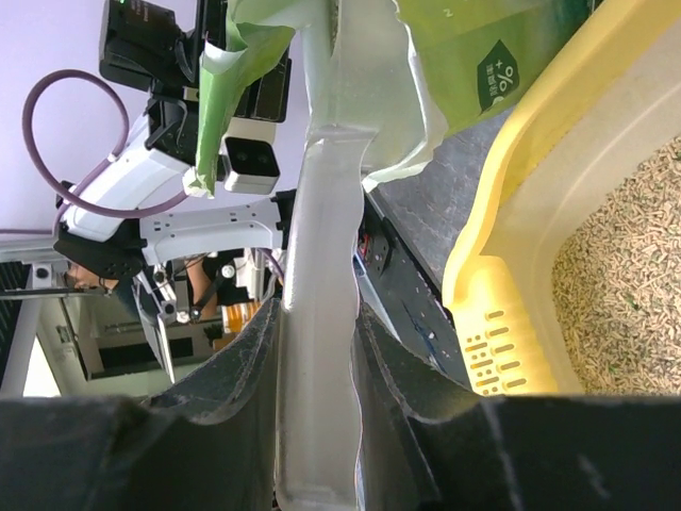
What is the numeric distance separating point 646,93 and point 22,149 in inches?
36.71

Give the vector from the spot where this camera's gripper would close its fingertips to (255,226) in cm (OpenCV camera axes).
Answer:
(-11.5, -6.0, 50.9)

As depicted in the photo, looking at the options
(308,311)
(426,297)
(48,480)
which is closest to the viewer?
(48,480)

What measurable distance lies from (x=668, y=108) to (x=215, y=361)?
285mm

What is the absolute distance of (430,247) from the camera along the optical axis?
0.573m

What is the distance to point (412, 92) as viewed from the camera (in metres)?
0.176

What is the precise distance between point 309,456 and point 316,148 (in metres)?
0.097

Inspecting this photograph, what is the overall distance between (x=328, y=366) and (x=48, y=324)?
619.3 cm

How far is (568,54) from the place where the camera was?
18.1cm

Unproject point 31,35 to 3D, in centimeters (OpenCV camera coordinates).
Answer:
(-48.5, -34.5, 69.6)

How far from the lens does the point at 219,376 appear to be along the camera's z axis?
86mm

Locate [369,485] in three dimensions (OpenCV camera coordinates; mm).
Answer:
(6, 47, 93)

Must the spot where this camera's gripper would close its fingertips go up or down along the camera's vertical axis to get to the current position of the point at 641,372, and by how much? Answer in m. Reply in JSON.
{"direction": "down", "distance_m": 0.059}

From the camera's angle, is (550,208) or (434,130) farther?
(550,208)

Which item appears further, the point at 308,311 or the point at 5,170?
the point at 5,170

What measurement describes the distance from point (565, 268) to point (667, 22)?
0.694 ft

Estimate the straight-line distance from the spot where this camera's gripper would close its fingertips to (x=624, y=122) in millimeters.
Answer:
227

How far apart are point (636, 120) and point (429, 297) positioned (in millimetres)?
347

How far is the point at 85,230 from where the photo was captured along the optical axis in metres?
0.547

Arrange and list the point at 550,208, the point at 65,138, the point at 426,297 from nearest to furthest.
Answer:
the point at 550,208 < the point at 426,297 < the point at 65,138

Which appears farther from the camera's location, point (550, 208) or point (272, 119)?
point (272, 119)

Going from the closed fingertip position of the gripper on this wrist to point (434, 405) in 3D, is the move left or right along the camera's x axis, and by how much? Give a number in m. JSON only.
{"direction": "right", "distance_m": 0.022}

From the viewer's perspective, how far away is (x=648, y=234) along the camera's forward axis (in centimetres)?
29.5

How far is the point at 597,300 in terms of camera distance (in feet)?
1.093

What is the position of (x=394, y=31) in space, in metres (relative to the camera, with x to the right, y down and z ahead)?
(0.020, -0.086, 0.176)

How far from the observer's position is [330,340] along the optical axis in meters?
0.131

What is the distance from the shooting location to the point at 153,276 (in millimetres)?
953
